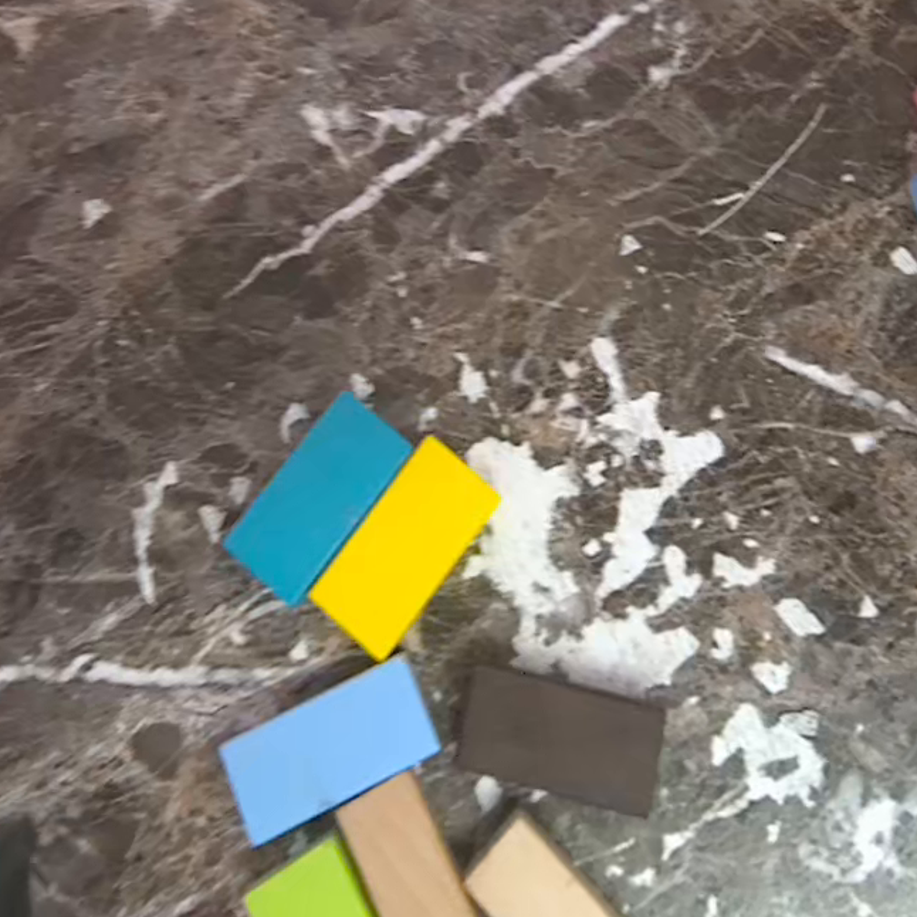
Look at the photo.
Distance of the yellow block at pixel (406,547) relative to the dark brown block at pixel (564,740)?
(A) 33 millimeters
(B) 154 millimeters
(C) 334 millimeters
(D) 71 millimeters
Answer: (D)
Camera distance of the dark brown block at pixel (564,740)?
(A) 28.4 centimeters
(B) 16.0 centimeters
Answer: (A)
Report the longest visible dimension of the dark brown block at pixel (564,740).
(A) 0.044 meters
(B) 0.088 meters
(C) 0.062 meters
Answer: (C)
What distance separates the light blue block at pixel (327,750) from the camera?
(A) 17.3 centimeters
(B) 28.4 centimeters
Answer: (B)
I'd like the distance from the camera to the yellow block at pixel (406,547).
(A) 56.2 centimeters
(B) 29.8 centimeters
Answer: (B)
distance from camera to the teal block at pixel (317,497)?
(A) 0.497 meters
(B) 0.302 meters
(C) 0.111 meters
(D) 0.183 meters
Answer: (B)
